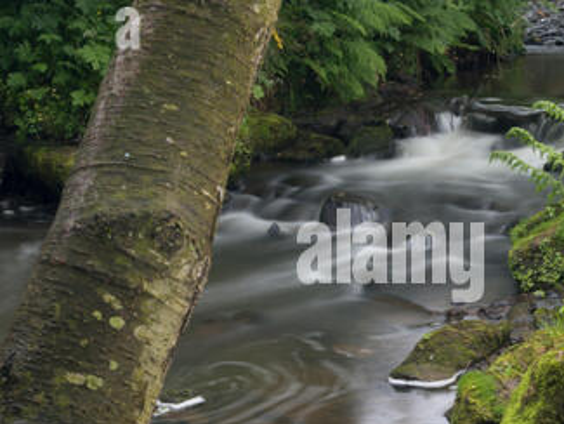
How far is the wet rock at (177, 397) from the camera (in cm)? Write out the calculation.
Endpoints: (160, 395), (200, 395)
Actual size: about 25.5 cm
Size in pixels = 200 - 160 = 40 px
Focal length: about 850 px
Depth = focal length * actual size / size in pixels = 850 * 25.5 / 40 = 541.9 cm
